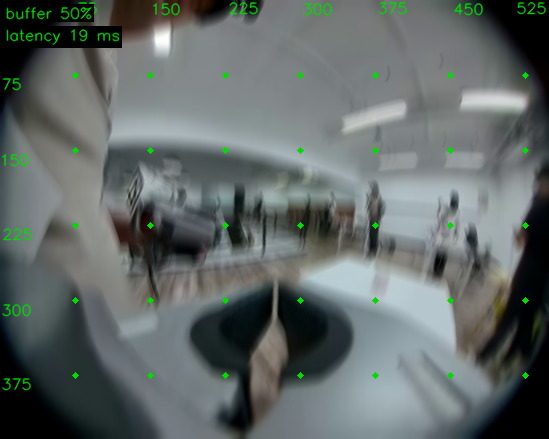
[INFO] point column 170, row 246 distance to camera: 0.2 m
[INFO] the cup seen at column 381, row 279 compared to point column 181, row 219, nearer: point column 181, row 219
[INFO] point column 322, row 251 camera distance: 3.4 m
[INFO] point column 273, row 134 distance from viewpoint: 2.7 m
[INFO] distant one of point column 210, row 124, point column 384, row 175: point column 384, row 175
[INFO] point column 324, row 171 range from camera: 3.7 m
